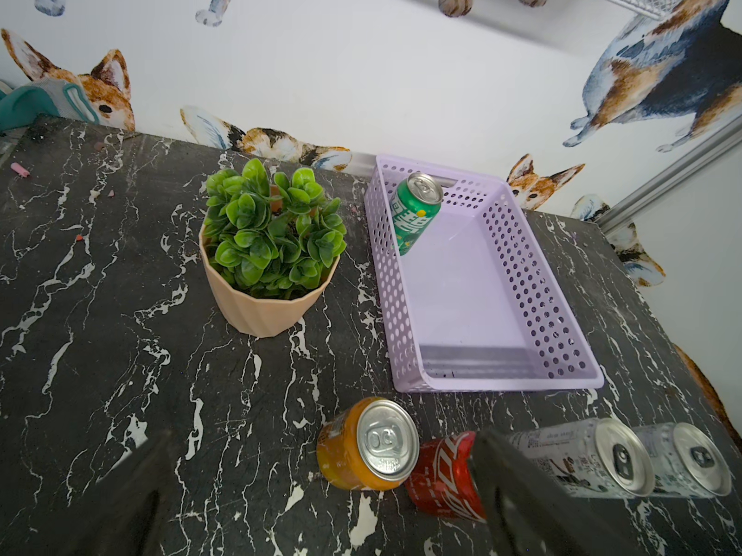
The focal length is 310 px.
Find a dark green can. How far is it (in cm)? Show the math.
Position in the image: (416, 201)
Edges: (392, 197), (427, 224)
Size in the image = √((427 − 392)² + (224 − 197)²) = 44 px
Physical size ≈ 6.1 cm
Depth = focal length × physical size / size in the image = 310 × 6.1 / 44 = 43.0 cm
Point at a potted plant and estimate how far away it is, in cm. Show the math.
Position in the image: (273, 228)
Edges: (201, 241), (339, 256)
Size in the image = √((339 − 201)² + (256 − 241)²) = 139 px
Physical size ≈ 13.0 cm
Depth = focal length × physical size / size in the image = 310 × 13.0 / 139 = 29.0 cm
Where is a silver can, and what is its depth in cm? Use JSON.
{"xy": [691, 470], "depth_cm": 27.0}
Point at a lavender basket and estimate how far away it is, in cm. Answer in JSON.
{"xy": [481, 325], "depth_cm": 47.7}
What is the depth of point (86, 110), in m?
0.480
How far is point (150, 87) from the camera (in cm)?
46.6
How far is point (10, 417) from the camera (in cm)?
28.1
